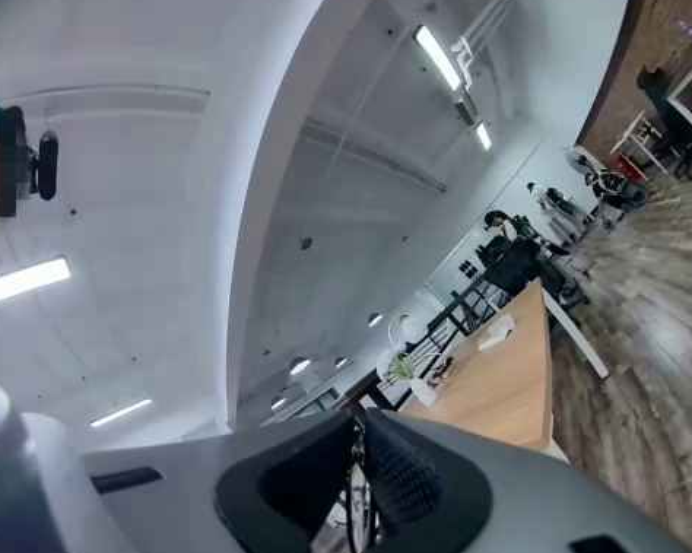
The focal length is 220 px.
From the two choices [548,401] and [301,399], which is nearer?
[548,401]

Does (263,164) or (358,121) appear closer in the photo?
(263,164)

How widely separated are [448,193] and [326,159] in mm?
4249

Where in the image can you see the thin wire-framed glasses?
(361, 501)

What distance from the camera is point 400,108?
9.632ft

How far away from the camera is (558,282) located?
161.3cm

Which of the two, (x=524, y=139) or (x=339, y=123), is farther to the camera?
(x=524, y=139)

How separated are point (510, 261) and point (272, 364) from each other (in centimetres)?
564.7

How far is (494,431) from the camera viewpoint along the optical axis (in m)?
0.305

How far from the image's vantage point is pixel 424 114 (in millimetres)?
3255

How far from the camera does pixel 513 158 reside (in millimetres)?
4332

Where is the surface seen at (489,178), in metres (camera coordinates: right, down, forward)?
(3.859, -2.771, 5.106)

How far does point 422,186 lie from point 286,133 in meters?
4.578

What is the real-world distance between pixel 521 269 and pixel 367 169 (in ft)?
9.398

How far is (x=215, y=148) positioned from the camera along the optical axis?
1715 millimetres

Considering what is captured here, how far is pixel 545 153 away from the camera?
3.713 metres

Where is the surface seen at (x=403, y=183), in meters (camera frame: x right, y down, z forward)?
(1.194, -2.005, 4.435)

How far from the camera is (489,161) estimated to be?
484.6cm
